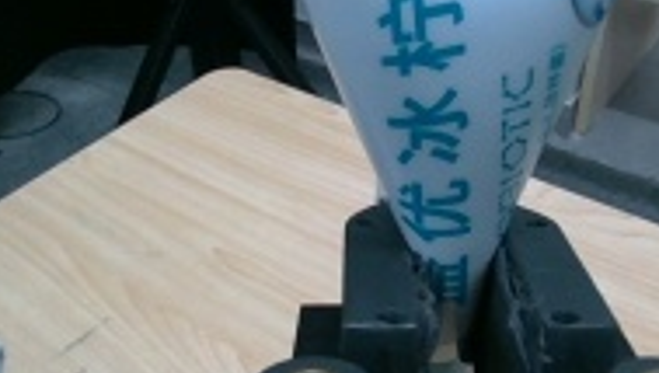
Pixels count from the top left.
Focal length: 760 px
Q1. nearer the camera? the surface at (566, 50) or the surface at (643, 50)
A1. the surface at (566, 50)

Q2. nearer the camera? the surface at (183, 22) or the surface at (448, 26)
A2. the surface at (448, 26)

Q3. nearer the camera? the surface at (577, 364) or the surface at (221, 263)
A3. the surface at (577, 364)

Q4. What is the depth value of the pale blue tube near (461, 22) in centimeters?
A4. 6.4 centimeters

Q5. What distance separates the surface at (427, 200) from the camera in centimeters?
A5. 8.0 centimeters

